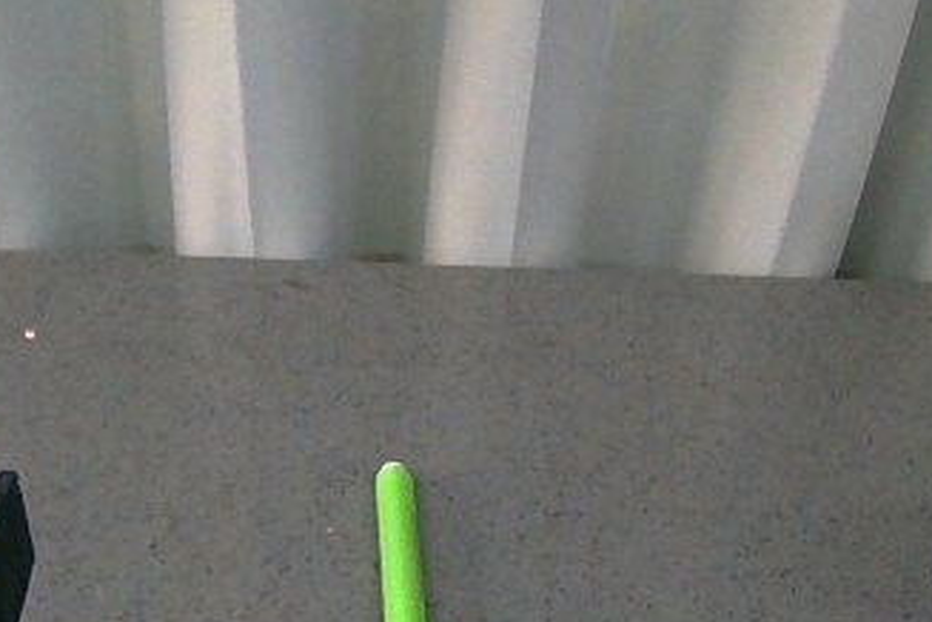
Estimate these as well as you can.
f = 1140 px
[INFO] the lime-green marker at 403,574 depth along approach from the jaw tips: 248 millimeters
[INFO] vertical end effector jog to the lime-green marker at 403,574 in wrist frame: down: 248 millimeters
